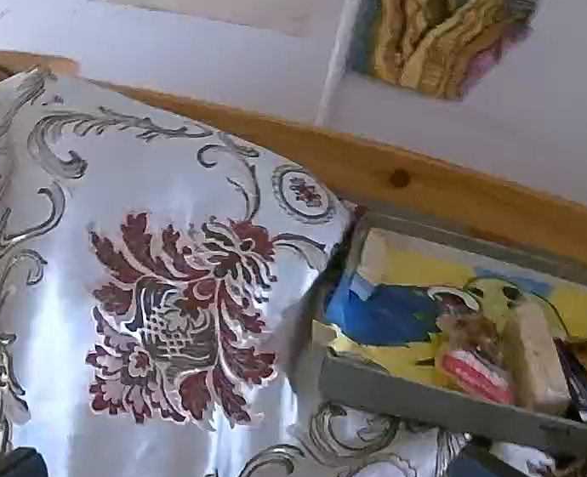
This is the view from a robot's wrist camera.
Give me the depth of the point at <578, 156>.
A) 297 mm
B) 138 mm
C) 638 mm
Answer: C
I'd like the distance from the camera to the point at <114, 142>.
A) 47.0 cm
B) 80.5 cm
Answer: A
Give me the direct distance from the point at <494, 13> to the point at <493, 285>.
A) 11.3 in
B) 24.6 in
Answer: A
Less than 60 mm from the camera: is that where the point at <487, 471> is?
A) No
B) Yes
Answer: A
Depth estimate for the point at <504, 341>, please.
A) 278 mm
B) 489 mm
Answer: B
